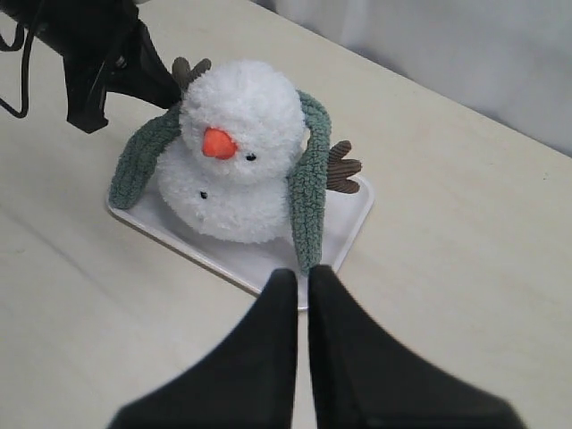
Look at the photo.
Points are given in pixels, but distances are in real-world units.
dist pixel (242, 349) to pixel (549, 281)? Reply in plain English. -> roughly 51.6 centimetres
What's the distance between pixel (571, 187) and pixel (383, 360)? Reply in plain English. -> Roughly 62.2 centimetres.
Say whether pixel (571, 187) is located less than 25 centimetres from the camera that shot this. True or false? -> False.
